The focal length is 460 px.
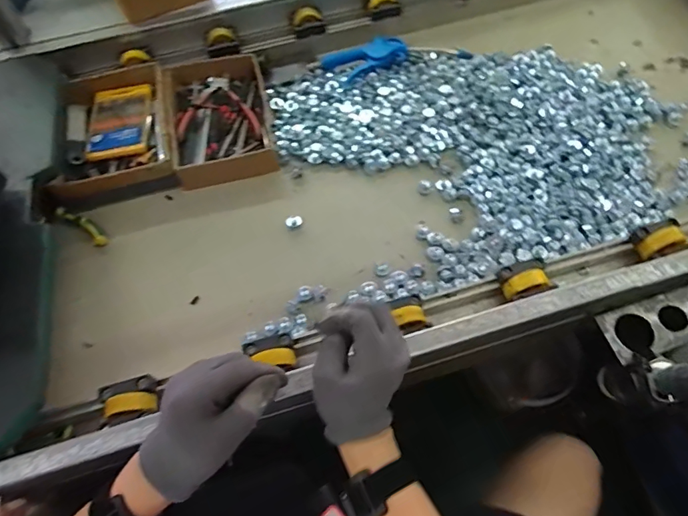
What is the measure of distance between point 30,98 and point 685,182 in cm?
95.2

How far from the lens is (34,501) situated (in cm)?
45.3

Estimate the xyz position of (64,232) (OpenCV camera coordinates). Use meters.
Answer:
(-0.383, -0.035, 0.636)

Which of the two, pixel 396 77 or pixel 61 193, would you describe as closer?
pixel 61 193

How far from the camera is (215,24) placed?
0.760m

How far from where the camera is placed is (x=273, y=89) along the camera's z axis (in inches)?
29.35

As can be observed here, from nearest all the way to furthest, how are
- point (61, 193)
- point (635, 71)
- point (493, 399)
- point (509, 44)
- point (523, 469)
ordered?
point (523, 469) → point (61, 193) → point (635, 71) → point (509, 44) → point (493, 399)

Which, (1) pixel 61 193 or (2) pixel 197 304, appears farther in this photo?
(1) pixel 61 193

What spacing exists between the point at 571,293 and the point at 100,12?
856 mm

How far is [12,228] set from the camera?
53.5 cm

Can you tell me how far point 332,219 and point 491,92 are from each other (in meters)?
0.318

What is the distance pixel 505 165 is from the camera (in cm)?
62.8

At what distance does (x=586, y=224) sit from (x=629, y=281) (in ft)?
0.440

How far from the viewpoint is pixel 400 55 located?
2.434ft

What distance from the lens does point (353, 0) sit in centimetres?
77.1

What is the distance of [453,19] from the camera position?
79.1cm

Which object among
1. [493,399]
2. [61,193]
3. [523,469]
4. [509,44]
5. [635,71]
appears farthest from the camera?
[493,399]

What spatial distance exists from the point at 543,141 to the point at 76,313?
65.9cm

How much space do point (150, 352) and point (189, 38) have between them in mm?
531

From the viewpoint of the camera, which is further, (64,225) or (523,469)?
(64,225)

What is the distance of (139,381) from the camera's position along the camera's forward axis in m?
0.473

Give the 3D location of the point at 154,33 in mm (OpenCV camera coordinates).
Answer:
(-314, -372, 765)

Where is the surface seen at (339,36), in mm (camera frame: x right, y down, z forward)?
(-8, -381, 784)
